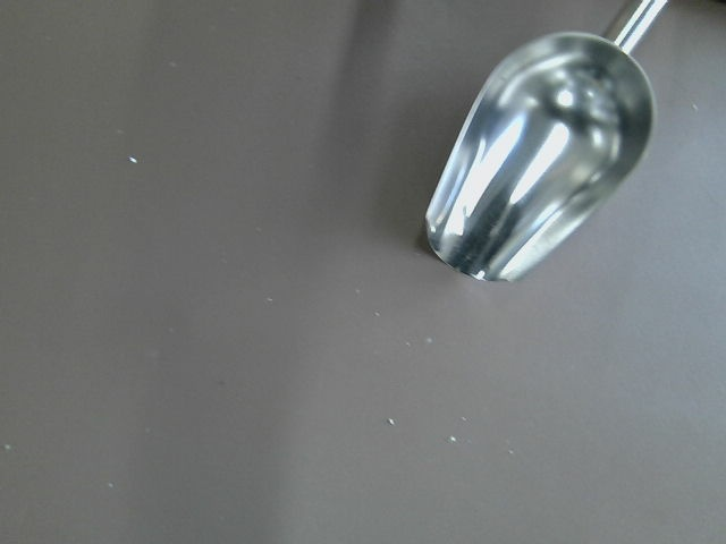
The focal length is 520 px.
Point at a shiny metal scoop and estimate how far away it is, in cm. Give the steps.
Location: (558, 125)
Edge pixels: (484, 84), (624, 177)
Span in the image = sqrt((624 - 484)^2 + (177 - 84)^2) = 168 px
Real span: about 9.4 cm
Distance = focal length * real span / span in the image = 520 * 9.4 / 168 = 29.1 cm
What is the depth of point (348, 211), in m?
0.32
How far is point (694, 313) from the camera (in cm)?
33.4
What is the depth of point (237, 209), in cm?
32.1
